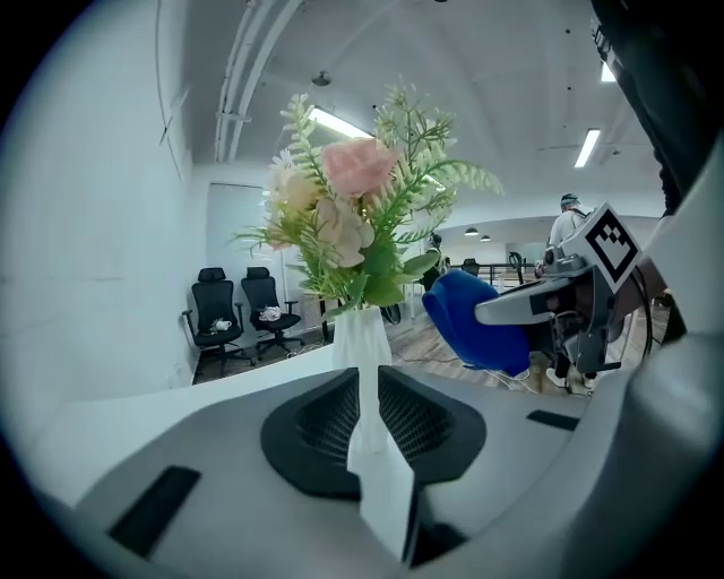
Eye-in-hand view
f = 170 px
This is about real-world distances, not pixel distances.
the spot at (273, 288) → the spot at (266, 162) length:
6.5 feet
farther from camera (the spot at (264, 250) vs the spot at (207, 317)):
the spot at (264, 250)
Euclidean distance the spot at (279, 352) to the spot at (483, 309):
7.9 feet
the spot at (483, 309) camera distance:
0.5 feet
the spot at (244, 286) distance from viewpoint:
6.3 feet
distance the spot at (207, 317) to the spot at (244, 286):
1.9 feet
